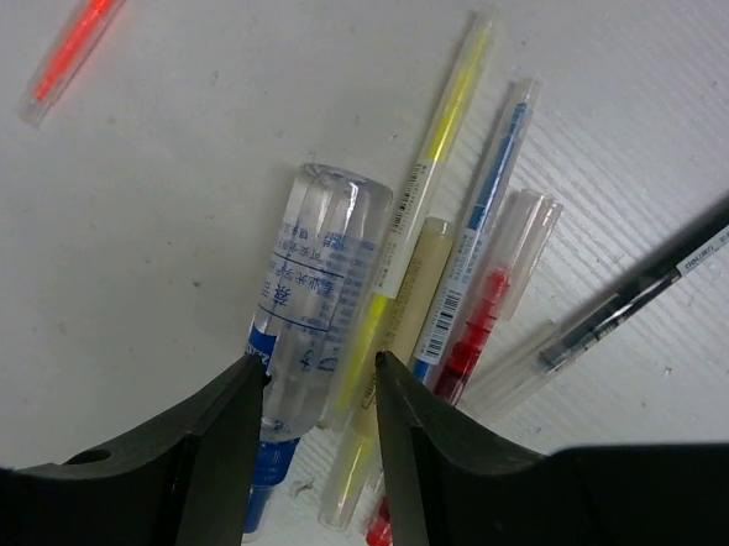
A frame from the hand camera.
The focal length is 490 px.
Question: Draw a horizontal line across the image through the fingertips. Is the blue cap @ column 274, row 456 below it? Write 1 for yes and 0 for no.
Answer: 1

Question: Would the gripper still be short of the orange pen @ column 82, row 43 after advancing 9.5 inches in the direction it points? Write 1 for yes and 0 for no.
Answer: 0

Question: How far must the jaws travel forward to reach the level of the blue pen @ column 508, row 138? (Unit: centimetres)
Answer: 6.6 centimetres

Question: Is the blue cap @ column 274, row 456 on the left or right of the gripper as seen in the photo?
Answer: Left

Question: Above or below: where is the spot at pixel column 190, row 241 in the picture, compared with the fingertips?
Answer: Above

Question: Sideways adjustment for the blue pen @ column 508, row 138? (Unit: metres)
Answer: Right: 0.064 metres

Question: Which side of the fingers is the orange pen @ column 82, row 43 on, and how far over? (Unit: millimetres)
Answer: Left: 84 millimetres

